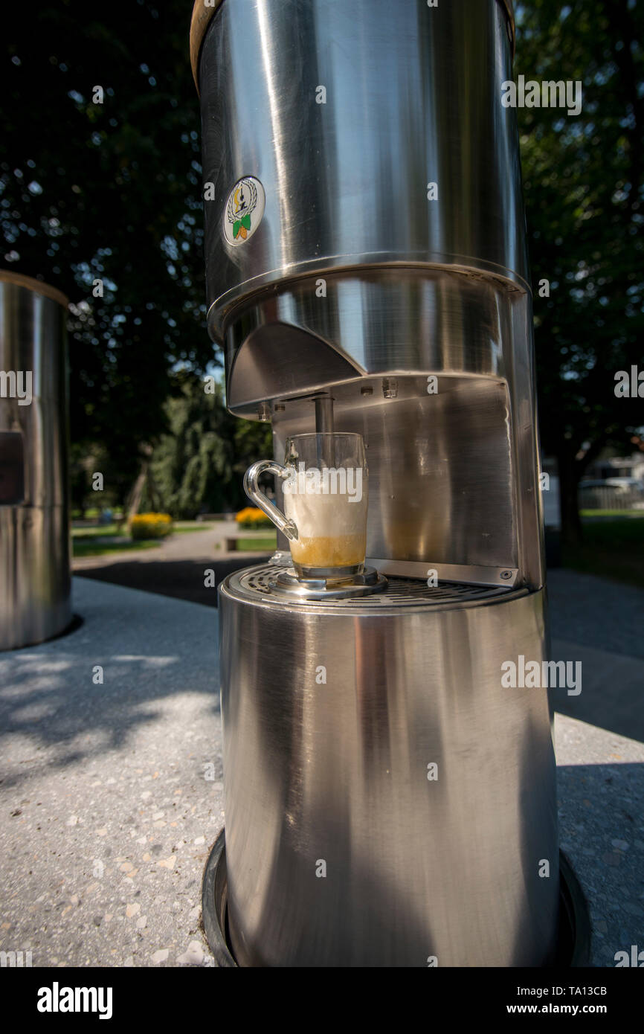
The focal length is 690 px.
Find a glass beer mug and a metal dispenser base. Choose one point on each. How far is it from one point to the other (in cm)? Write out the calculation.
Glass beer mug: pixel (320, 503), depth: about 65.0 cm
Metal dispenser base: pixel (386, 776), depth: about 59.6 cm
Difference across the image: about 24.5 cm
Depth difference = 65.0 - 59.6 = 5.4 cm
Straight-line distance = sqrt(difference across the image^2 + depth difference^2) = sqrt(24.5^2 + 5.4^2) = 25.1 cm
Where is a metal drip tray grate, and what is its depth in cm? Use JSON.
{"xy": [379, 601], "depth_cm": 62.1}
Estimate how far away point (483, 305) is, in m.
0.624
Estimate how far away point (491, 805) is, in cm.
61.0
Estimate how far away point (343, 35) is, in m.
0.594
